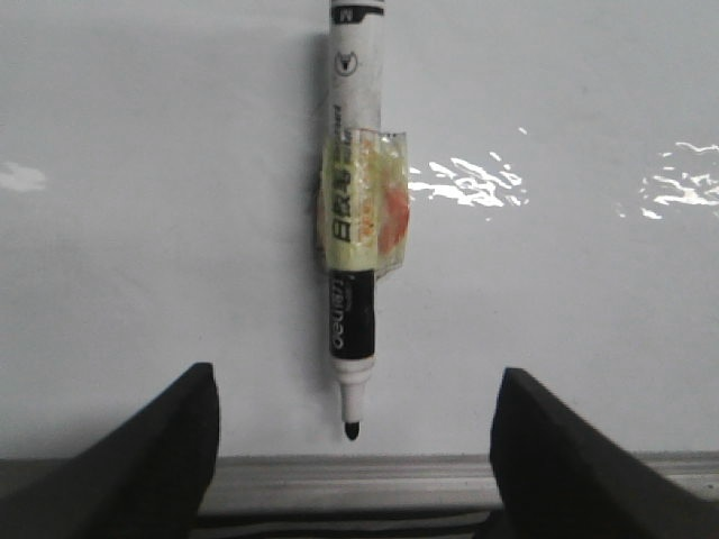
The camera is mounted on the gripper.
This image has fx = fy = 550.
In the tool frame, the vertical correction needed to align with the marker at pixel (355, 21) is 76 mm up.
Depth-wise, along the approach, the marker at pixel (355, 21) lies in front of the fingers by 63 mm.
